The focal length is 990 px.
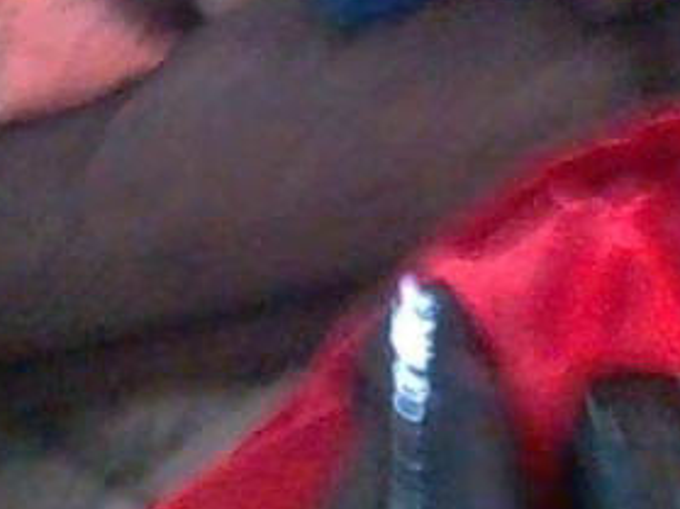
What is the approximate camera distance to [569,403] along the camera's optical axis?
0.073m

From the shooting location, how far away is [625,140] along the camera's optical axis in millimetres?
87

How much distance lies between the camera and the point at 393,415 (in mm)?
69

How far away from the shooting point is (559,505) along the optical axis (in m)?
0.070

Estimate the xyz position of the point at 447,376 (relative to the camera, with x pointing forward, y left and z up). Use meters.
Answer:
(0.073, -0.008, -0.009)

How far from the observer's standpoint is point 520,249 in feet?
0.292

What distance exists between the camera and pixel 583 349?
0.243 ft

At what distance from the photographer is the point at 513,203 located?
0.099 m

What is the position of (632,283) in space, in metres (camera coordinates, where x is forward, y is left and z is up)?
(0.076, -0.023, -0.002)

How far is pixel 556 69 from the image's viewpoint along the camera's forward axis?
3.264 feet

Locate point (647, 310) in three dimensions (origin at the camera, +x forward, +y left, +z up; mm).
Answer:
(75, -24, -4)

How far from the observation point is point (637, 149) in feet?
0.282
